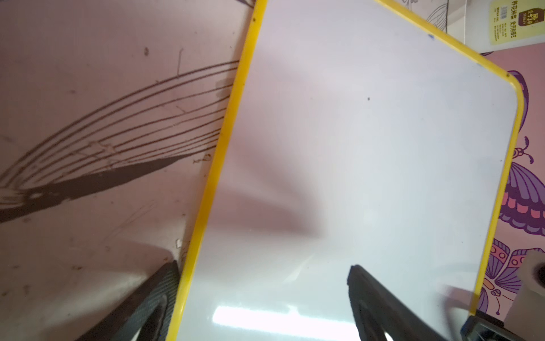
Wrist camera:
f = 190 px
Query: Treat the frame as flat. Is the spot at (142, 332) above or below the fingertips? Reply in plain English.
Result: The spot at (142, 332) appears below the fingertips in the frame.
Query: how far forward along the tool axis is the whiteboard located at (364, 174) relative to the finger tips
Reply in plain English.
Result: The approach-axis offset between the TCP and the whiteboard located at (364, 174) is 1.7 inches.
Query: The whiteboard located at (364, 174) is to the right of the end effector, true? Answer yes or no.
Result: Yes.
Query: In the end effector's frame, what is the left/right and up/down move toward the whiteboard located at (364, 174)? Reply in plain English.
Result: The in-plane displacement from the gripper axis to the whiteboard located at (364, 174) amounts to 2.5 inches to the right and 1.2 inches up.
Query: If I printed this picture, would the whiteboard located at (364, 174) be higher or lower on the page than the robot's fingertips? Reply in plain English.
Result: In the picture, the whiteboard located at (364, 174) appears higher than the robot's fingertips.
